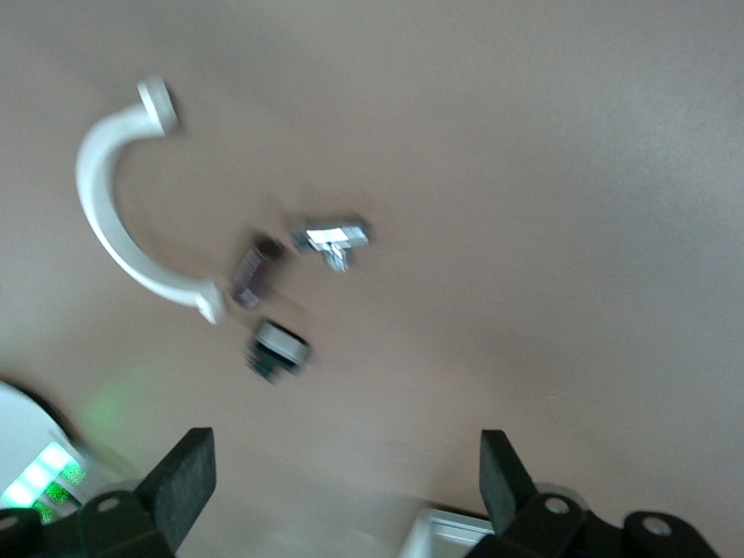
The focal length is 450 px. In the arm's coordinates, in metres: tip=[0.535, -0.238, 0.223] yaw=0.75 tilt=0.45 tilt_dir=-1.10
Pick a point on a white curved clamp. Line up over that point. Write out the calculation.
White curved clamp: at (151, 119)
Spot straight below the gripper: (399, 220)
Gap right in the image ≈ -0.179 m
Gap up in the image ≈ 0.081 m
Image right, in the arm's axes = (cos(yaw), sin(yaw)) = (cos(0.75), sin(0.75)) = (0.732, 0.682)
Image up, in the arm's axes = (-sin(yaw), cos(yaw)) = (-0.682, 0.732)
Move = gap right * image right + gap up * image up = -0.179 * (0.732, 0.682) + 0.081 * (-0.682, 0.732) = (-0.186, -0.063) m
Target = tip + move = (0.535, -0.238) + (-0.186, -0.063) = (0.349, -0.301) m
Length of the move = sqrt((-0.186)^2 + (-0.063)^2) = 0.196 m
Lined up already (within 0.02 m)? 0.196 >= 0.02, so no
